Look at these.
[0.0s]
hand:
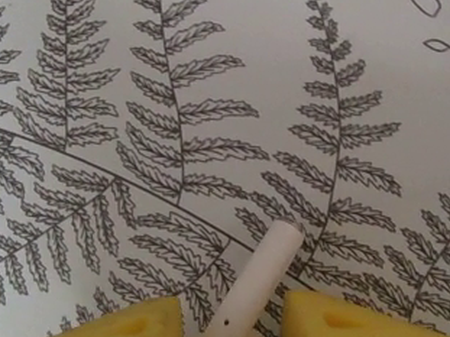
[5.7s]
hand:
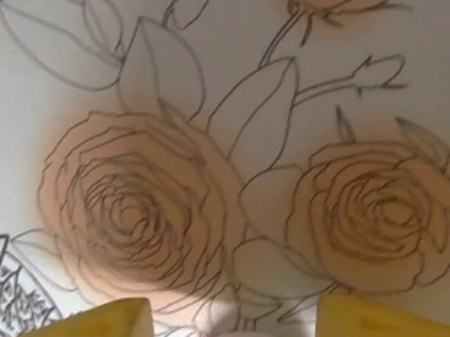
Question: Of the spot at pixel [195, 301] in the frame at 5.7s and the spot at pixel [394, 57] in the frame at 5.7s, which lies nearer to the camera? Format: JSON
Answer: {"result": "spot at pixel [394, 57] in the frame at 5.7s"}

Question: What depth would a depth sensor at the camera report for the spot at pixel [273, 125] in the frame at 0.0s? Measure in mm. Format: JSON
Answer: {"result_mm": 102}

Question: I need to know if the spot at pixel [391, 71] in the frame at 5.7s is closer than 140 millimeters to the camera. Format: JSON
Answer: {"result": true}

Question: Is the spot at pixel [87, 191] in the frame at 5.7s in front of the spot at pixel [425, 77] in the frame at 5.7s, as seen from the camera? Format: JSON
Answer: {"result": false}

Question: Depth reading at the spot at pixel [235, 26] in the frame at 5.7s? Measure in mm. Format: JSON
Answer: {"result_mm": 85}

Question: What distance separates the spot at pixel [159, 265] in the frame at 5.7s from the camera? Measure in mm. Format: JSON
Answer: {"result_mm": 104}

